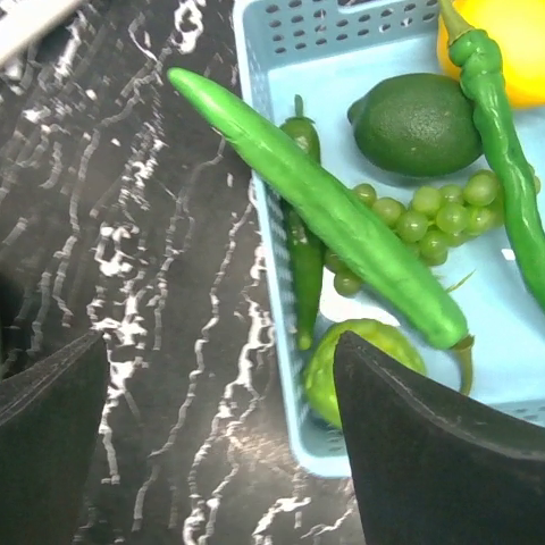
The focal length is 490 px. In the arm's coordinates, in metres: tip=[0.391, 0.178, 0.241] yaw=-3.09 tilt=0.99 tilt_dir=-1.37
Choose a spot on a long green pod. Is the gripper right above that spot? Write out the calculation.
Long green pod: pixel (340, 218)
Spot straight below the gripper: (272, 334)
Error right in the picture: about 0.040 m
Error up in the picture: about 0.067 m
Picture right, in the arm's axes = (cos(yaw), sin(yaw)) = (cos(-3.09), sin(-3.09)) = (-0.999, -0.052)
Picture up, in the arm's axes = (-sin(yaw), cos(yaw)) = (0.052, -0.999)
Move = error right * picture right + error up * picture up = 0.040 * (-0.999, -0.052) + 0.067 * (0.052, -0.999) = (-0.036, -0.069) m
New position = tip + move = (0.391, 0.178) + (-0.036, -0.069) = (0.355, 0.109) m
Length of the move = sqrt((-0.036)^2 + (-0.069)^2) = 0.078 m
Lined up (within 0.02 m)? 0.078 >= 0.02, so no
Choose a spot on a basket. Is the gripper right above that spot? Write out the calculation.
Basket: pixel (319, 45)
Spot straight below the gripper: (272, 334)
Error right in the picture: about 0.031 m
Error up in the picture: about 0.208 m
Picture right, in the arm's axes = (cos(yaw), sin(yaw)) = (cos(-3.09), sin(-3.09)) = (-0.999, -0.052)
Picture up, in the arm's axes = (-sin(yaw), cos(yaw)) = (0.052, -0.999)
Move = error right * picture right + error up * picture up = 0.031 * (-0.999, -0.052) + 0.208 * (0.052, -0.999) = (-0.020, -0.209) m
New position = tip + move = (0.391, 0.178) + (-0.020, -0.209) = (0.371, -0.031) m
Length of the move = sqrt((-0.020)^2 + (-0.209)^2) = 0.210 m
Lined up (within 0.02 m)? 0.210 >= 0.02, so no
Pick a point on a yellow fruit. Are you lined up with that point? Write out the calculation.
Yellow fruit: pixel (530, 28)
Spot straight below the gripper: (272, 334)
Error right in the picture: about 0.153 m
Error up in the picture: about 0.177 m
Picture right, in the arm's axes = (cos(yaw), sin(yaw)) = (cos(-3.09), sin(-3.09)) = (-0.999, -0.052)
Picture up, in the arm's axes = (-sin(yaw), cos(yaw)) = (0.052, -0.999)
Move = error right * picture right + error up * picture up = 0.153 * (-0.999, -0.052) + 0.177 * (0.052, -0.999) = (-0.144, -0.185) m
New position = tip + move = (0.391, 0.178) + (-0.144, -0.185) = (0.247, -0.007) m
Length of the move = sqrt((-0.144)^2 + (-0.185)^2) = 0.234 m
Lined up (within 0.02 m)? 0.234 >= 0.02, so no
